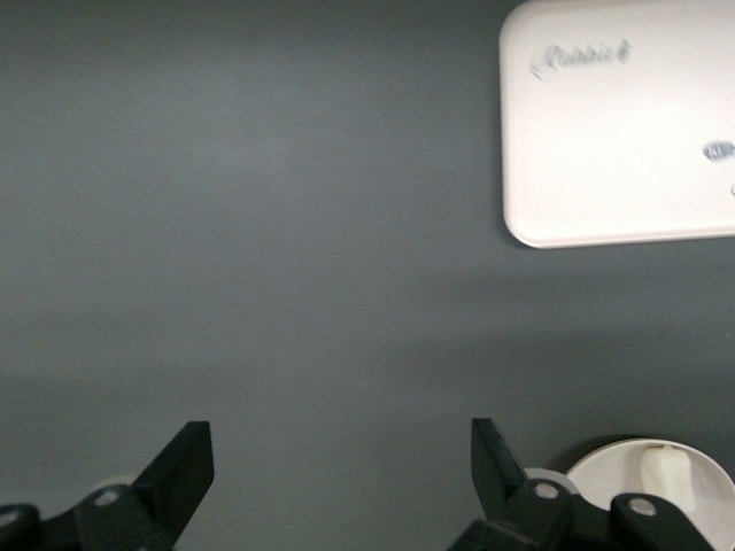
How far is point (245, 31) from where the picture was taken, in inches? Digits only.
16.7
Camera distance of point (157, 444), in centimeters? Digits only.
52.1
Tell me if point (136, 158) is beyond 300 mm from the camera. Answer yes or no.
Yes
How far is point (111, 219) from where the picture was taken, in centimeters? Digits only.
46.9
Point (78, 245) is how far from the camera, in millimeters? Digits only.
477
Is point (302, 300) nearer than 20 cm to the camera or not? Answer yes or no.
No
